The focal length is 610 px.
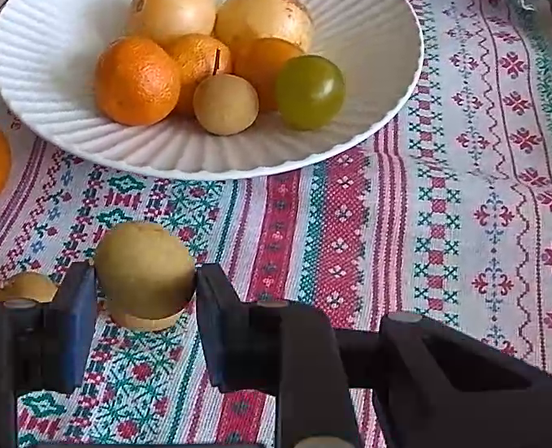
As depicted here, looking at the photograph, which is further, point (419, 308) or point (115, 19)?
point (115, 19)

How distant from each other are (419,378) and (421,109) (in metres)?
0.24

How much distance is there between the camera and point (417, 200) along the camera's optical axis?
0.837ft

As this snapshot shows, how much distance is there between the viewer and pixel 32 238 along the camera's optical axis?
0.794 feet

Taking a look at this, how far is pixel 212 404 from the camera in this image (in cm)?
20.3

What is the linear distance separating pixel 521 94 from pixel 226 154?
0.19m

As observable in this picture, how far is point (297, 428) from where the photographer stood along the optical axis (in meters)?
0.07

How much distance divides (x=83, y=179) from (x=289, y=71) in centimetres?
10.3

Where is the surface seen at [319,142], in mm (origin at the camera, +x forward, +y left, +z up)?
(235, -17, 31)

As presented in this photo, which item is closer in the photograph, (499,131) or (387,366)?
(387,366)

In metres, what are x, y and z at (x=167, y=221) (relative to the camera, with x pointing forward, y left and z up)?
(0.253, 0.046, 0.001)

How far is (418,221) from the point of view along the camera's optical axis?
0.25 meters

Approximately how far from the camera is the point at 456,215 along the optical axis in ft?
0.83

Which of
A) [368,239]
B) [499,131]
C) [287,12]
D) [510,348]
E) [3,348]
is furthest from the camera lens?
[499,131]

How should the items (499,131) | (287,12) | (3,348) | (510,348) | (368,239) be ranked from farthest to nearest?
(499,131)
(287,12)
(368,239)
(510,348)
(3,348)

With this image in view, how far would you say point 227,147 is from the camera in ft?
0.80

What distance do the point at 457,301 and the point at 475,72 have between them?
150 millimetres

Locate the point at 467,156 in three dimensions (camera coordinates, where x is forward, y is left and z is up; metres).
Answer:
(0.289, -0.096, 0.031)

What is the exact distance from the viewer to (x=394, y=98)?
0.25m

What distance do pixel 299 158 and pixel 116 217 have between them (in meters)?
0.09

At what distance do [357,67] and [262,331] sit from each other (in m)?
0.21

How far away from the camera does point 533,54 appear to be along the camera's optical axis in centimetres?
33.3
